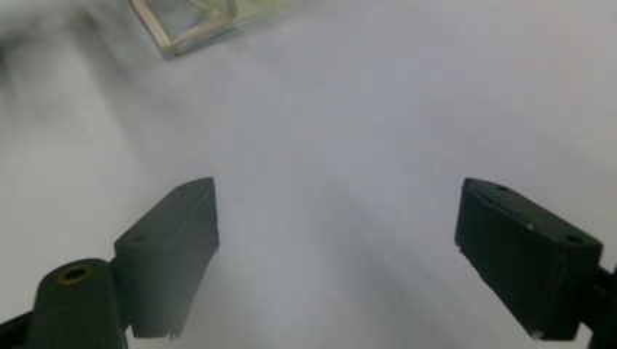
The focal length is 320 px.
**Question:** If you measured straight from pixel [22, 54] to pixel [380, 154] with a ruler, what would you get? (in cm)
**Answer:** approx. 34.6 cm

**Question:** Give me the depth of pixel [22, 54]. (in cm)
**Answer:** approx. 29.7 cm

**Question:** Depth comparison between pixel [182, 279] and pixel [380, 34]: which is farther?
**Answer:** pixel [380, 34]

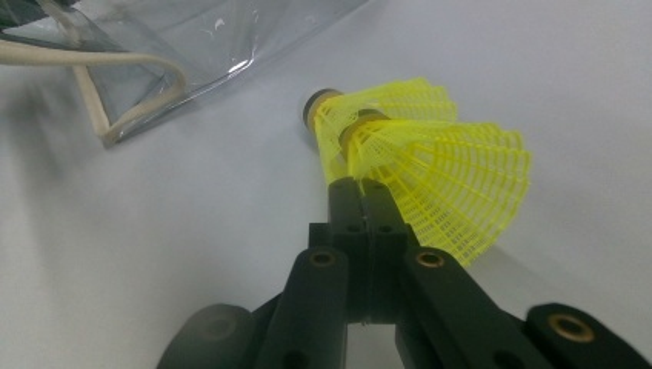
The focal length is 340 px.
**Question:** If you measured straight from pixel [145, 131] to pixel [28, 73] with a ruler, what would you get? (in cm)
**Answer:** approx. 18.3 cm

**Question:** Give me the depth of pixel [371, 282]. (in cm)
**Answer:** approx. 8.1 cm

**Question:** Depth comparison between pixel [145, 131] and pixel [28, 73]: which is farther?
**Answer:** pixel [28, 73]

